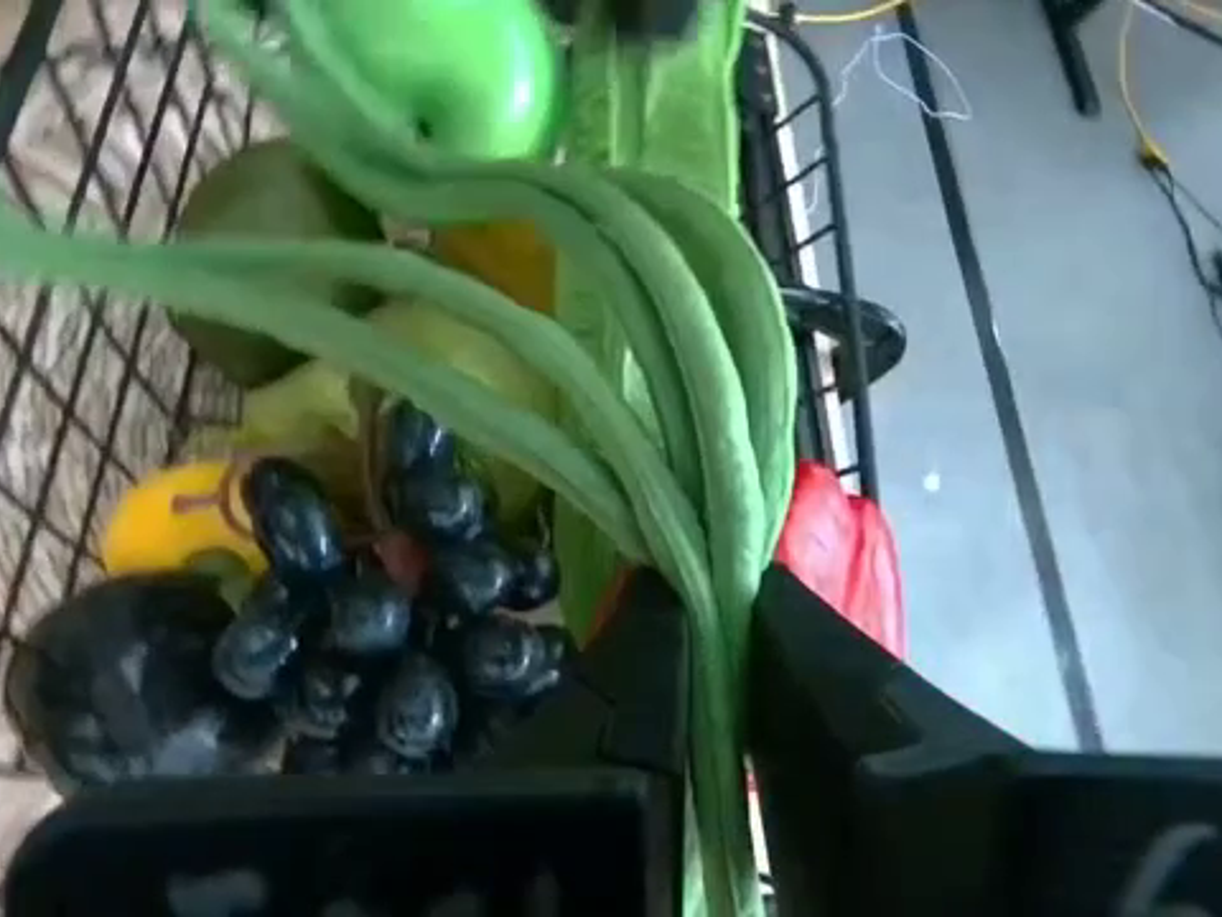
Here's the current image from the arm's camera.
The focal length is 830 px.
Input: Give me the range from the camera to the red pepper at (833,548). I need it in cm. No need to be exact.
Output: 19 centimetres
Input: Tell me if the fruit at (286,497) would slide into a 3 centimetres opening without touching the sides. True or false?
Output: true
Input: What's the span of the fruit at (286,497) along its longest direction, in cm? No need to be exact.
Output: 3 centimetres
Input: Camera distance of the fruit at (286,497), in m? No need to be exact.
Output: 0.18 metres
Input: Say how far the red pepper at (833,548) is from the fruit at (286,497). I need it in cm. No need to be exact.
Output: 12 centimetres
